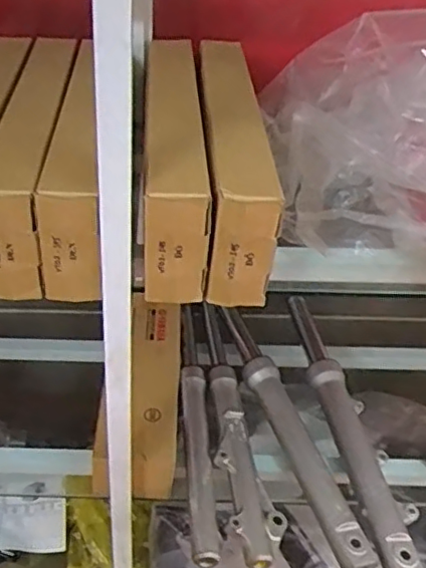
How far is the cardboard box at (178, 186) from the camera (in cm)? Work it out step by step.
Edges: (178, 41), (178, 303)
Real size ≈ 28.2 cm
Apparent size = 303 - 41 = 262 px
Focal length ≈ 610 px
Distance from the camera = focal length × real size / apparent size = 610 × 28.2 / 262 = 65.7 cm
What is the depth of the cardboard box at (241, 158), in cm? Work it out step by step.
Edges: (239, 43), (246, 307)
Real size ≈ 27.8 cm
Apparent size = √((246 - 239)² + (307 - 43)²) = 264 px
Distance from the camera = focal length × real size / apparent size = 610 × 27.8 / 264 = 64.2 cm
